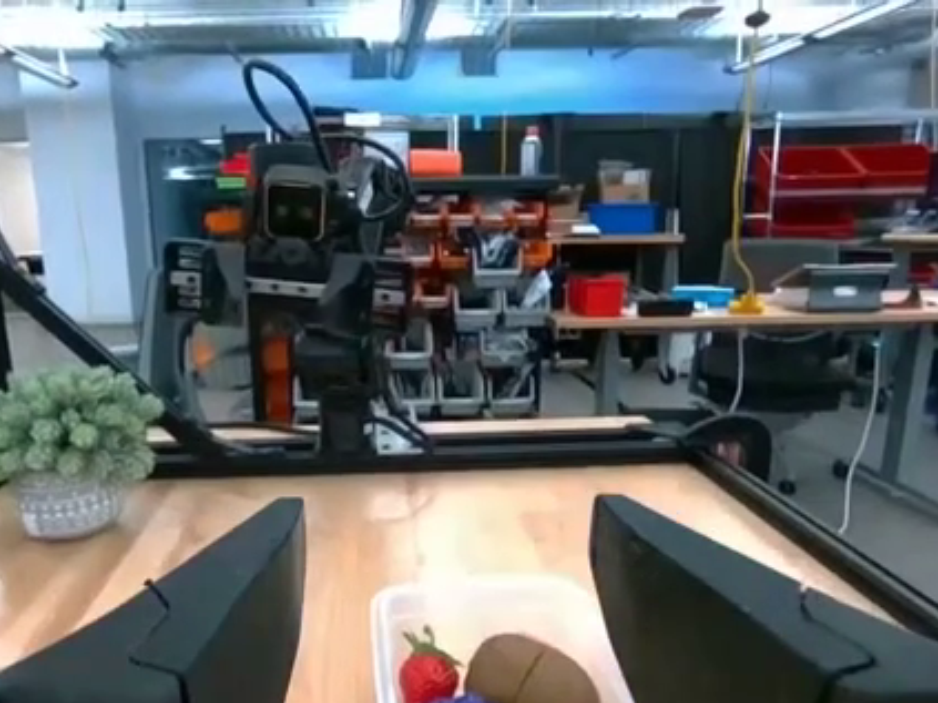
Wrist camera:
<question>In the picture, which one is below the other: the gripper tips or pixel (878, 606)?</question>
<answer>In the picture, pixel (878, 606) is below the gripper tips.</answer>
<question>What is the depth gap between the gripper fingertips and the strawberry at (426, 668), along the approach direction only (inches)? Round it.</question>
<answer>8 inches from the fingertips.</answer>
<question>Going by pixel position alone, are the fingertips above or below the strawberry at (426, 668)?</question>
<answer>In the camera image, the fingertips are above the strawberry at (426, 668).</answer>
